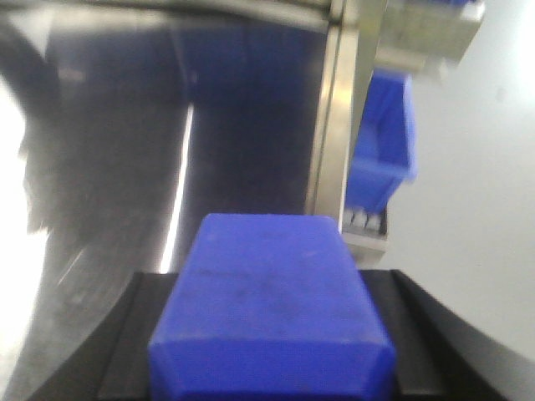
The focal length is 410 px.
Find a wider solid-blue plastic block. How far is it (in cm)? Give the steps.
Pixel: (270, 317)
Opposite edges: (165, 307), (374, 307)
Apparent size = 374 - 165 = 209 px
Physical size ≈ 3.9 cm
Distance from the camera = focal length × physical size / apparent size = 410 × 3.9 / 209 = 7.7 cm
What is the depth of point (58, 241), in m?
0.320
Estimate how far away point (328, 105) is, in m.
0.418
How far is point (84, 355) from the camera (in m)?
0.080
